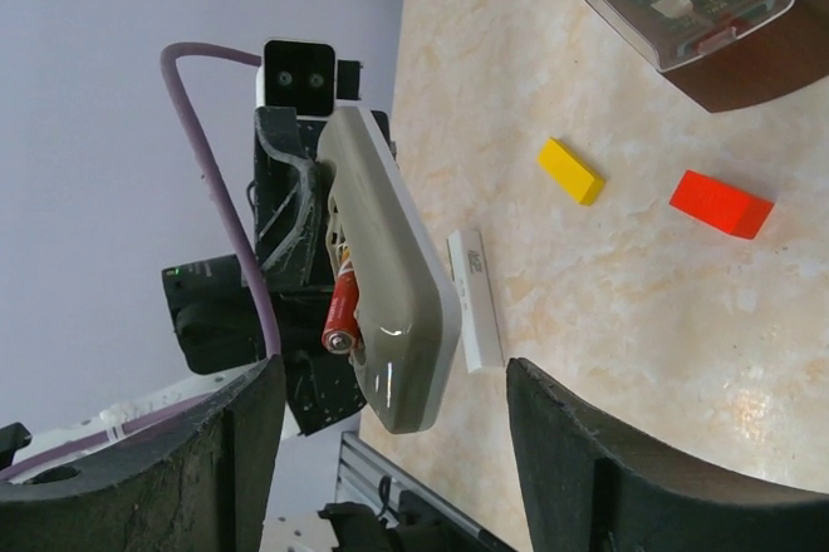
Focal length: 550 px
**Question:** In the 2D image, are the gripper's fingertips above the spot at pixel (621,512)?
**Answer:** yes

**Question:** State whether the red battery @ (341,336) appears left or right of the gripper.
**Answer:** left

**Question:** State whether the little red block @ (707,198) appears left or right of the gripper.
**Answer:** right

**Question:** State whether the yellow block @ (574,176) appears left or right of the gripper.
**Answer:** right

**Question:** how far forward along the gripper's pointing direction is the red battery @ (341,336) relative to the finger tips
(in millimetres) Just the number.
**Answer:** 9

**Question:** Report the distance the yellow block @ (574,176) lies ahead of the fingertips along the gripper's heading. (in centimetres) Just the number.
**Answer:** 28.9

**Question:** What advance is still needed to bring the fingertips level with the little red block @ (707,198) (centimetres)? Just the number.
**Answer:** 18.3

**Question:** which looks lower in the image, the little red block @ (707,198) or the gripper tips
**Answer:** the gripper tips

